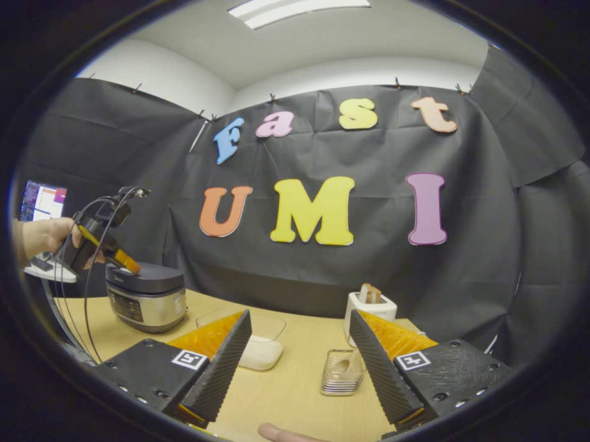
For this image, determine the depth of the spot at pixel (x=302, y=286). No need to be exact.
77 centimeters

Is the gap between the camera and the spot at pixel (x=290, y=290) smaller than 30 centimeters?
nope

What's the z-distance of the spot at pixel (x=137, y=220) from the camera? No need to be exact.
99 centimeters

